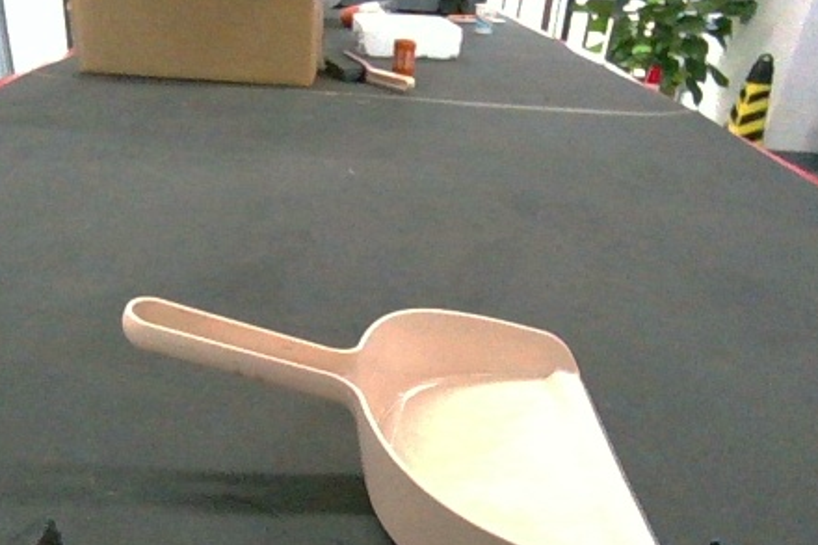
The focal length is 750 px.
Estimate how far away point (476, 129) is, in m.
1.241
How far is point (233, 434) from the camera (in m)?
0.472
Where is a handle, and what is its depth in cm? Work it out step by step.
Position in the image: (184, 333)
Opposite edges: (122, 316), (345, 376)
Apparent size = √((345 − 122)² + (376 − 316)²) = 231 px
Physical size ≈ 12.6 cm
Distance = focal length × physical size ÷ apparent size = 750 × 12.6 ÷ 231 = 40.9 cm
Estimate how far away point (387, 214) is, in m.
0.859
